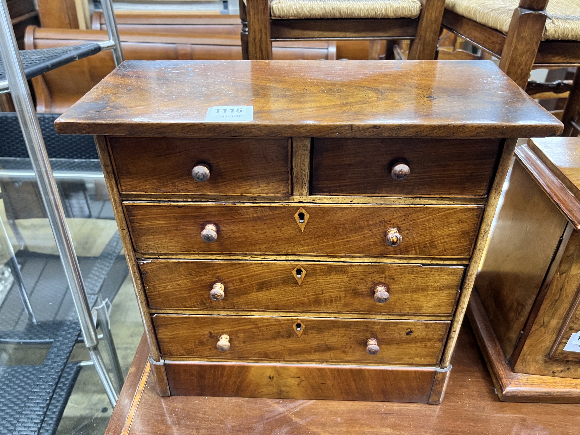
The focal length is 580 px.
The longest visible dimension of the paper tag @ (229, 114) is 4.1 cm.
Width-wise, the miniature chest of drawers @ (306, 217) comes in at 36.4 cm.
The paper tag @ (229, 114) has a depth from the camera of 50.3 cm.
The camera depth at the miniature chest of drawers @ (306, 217) is 55.6 cm.
